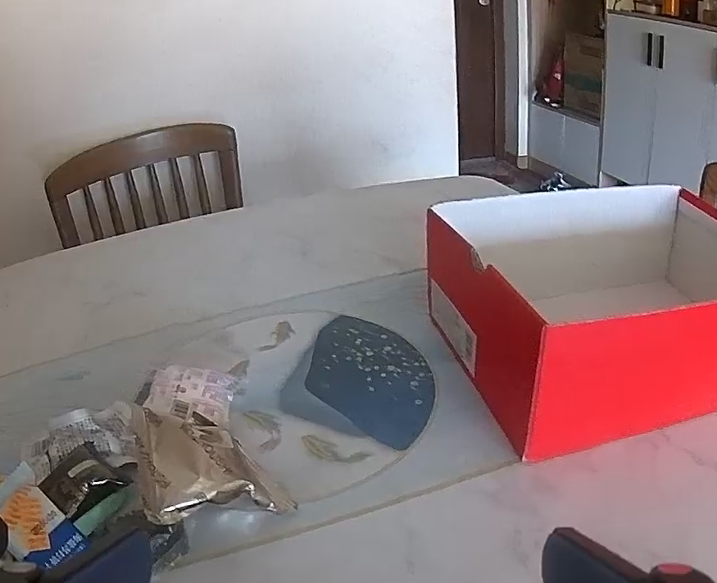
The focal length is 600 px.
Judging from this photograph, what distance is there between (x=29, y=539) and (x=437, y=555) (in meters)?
0.237

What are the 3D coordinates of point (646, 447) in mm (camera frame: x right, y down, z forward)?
(205, 104, 387)

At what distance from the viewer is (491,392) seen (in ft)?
1.412

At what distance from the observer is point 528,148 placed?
10.909 ft

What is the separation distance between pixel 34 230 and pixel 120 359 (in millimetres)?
1004

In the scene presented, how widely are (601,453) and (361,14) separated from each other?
1.291m

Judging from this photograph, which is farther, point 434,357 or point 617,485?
point 434,357

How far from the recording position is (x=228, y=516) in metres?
0.360

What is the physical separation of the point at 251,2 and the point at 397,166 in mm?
573

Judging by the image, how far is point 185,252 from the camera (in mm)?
731

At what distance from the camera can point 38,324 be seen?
610 millimetres

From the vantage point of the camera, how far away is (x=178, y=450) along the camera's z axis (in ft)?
1.128

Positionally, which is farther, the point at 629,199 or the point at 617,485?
the point at 629,199

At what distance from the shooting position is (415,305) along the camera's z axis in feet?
1.904

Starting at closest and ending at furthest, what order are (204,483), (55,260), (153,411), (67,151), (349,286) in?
(204,483)
(153,411)
(349,286)
(55,260)
(67,151)

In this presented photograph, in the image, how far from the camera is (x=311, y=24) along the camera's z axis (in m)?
1.368

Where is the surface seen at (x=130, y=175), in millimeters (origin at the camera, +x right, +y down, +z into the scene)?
(-516, -280, 1320)

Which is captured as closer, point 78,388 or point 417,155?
point 78,388

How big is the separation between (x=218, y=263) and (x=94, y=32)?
0.875 meters

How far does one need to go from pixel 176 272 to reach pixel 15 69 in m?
0.896

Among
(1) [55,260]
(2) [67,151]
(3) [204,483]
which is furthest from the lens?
(2) [67,151]

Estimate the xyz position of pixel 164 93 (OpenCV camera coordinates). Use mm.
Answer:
(-443, -472, 1325)

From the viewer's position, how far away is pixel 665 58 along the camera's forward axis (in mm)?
2164
